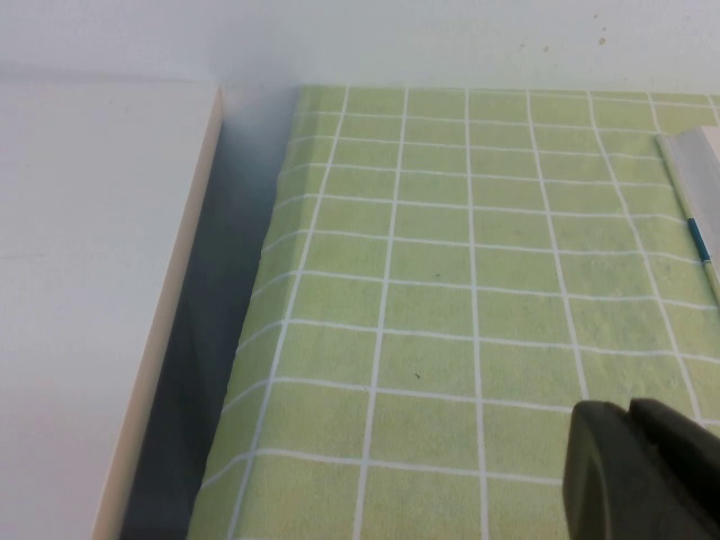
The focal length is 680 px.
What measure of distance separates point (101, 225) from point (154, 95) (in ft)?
0.60

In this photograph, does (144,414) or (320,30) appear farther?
(320,30)

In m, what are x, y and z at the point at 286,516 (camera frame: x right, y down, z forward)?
(-0.028, 0.094, 0.270)

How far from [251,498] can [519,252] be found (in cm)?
21.5

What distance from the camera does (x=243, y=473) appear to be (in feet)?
0.94

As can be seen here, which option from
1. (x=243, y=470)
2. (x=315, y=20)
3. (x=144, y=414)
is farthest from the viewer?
(x=315, y=20)

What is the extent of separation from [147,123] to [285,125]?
0.414 feet

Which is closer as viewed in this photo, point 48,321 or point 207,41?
point 48,321

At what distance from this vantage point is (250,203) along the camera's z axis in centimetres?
66.0

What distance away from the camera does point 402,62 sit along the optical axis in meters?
0.57

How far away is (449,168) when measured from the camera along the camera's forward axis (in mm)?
479

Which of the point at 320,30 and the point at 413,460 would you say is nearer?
the point at 413,460

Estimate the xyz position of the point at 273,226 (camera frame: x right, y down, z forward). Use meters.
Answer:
(-0.054, -0.034, 0.441)

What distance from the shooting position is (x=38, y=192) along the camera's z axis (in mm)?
454

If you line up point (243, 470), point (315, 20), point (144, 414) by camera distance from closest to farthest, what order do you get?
point (243, 470) → point (144, 414) → point (315, 20)

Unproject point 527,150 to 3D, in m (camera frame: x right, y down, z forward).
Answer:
(0.125, -0.095, 0.501)

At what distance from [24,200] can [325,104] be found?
0.24 meters

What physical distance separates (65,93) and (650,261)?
466mm

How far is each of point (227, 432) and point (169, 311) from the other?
0.10 metres

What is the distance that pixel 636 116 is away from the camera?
1.793 feet

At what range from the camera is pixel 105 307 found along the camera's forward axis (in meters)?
0.37

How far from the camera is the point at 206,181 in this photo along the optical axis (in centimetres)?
50.3

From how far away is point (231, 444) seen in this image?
0.30m
